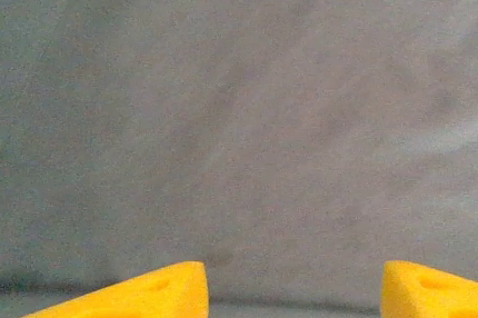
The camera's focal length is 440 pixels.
How far does the hand have to reach forward to get level with the grey cloth at <290, 70>?
(1) 11.7 cm
(2) 20.8 cm
(1) 11.7 cm
Report the horizontal and vertical correction that brings the gripper in line with the grey cloth at <290, 70>. (in centimeters)
0.0 cm to the left, 0.6 cm up
